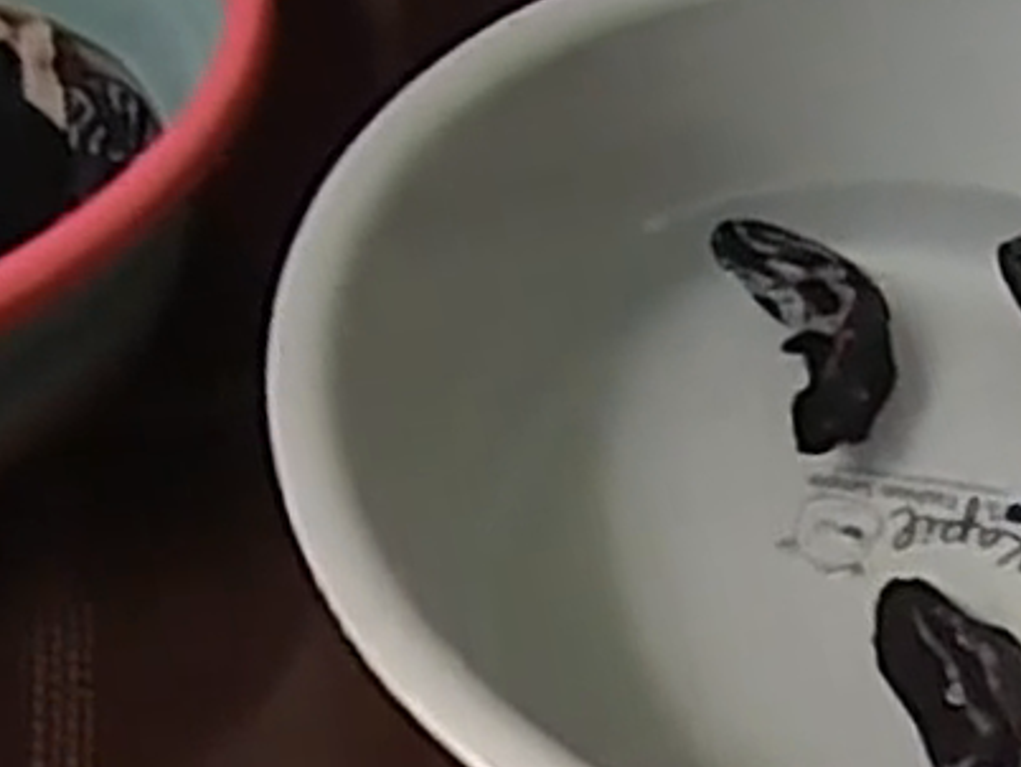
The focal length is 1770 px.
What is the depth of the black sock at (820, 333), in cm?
64.4
